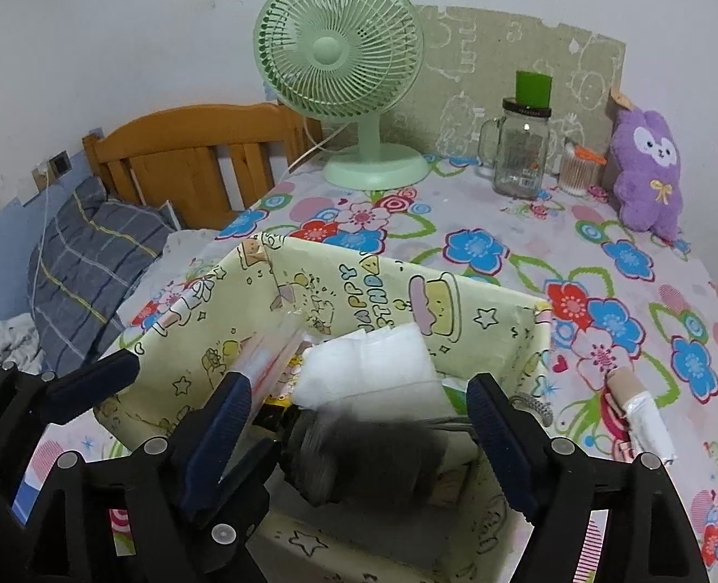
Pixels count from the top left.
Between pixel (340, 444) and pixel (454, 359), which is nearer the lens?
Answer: pixel (340, 444)
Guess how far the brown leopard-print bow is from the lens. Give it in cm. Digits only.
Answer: Brown leopard-print bow not found
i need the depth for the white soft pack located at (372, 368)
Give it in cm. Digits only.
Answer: 17.4
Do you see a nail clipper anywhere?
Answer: No
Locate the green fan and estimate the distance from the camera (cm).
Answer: (339, 52), 31.1 cm
